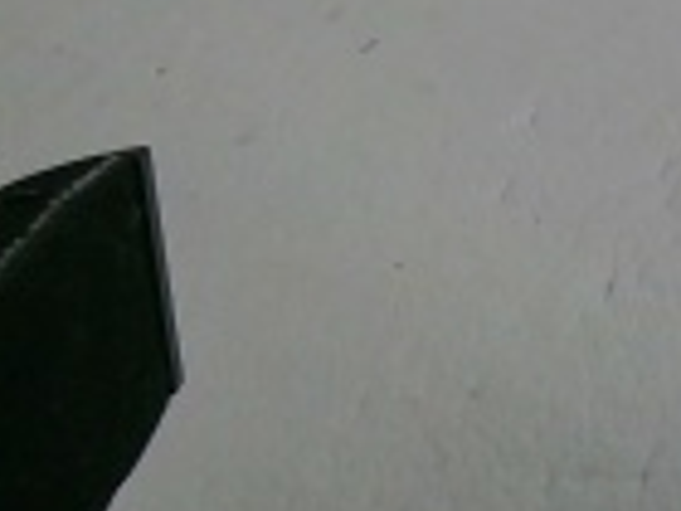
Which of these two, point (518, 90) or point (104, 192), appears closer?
point (104, 192)

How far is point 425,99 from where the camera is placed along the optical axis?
20.9 centimetres

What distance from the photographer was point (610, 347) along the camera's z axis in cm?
16.3

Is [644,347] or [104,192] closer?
[104,192]

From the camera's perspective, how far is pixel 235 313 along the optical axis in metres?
0.186

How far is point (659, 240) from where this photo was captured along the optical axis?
0.569 feet

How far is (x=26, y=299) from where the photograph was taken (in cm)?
8.0

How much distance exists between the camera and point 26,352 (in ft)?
0.261

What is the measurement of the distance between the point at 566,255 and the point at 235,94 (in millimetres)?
82

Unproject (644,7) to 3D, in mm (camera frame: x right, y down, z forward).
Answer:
(63, -52, 211)

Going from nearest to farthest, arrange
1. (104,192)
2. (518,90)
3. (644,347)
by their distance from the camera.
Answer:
1. (104,192)
2. (644,347)
3. (518,90)

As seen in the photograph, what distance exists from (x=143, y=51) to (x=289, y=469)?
111 mm

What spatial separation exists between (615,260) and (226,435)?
6.7 cm

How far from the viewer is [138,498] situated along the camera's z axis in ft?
0.551

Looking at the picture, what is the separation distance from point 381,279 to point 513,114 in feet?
0.144

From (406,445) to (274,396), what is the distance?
0.077ft

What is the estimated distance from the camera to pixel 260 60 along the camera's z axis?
0.747 feet

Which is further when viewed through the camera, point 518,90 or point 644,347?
point 518,90

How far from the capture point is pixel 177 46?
237 millimetres

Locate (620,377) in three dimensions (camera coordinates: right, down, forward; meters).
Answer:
(0.043, 0.019, 0.160)

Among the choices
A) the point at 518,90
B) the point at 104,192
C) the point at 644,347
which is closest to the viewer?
the point at 104,192

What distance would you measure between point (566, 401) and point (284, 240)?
6.1cm

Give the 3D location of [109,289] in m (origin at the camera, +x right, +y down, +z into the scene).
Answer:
(-0.018, 0.002, 0.090)
